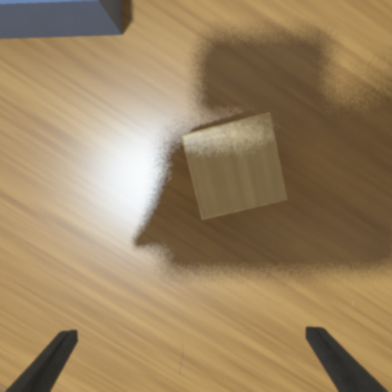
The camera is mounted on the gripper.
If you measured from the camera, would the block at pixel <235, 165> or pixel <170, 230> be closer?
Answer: block at pixel <235, 165>
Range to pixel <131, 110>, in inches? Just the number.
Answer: 5.8
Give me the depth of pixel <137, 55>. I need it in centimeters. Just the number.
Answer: 14.3
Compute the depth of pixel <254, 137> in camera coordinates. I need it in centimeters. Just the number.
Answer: 11.7
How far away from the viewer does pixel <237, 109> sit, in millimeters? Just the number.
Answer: 148
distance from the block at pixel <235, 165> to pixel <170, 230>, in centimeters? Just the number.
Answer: 5.6
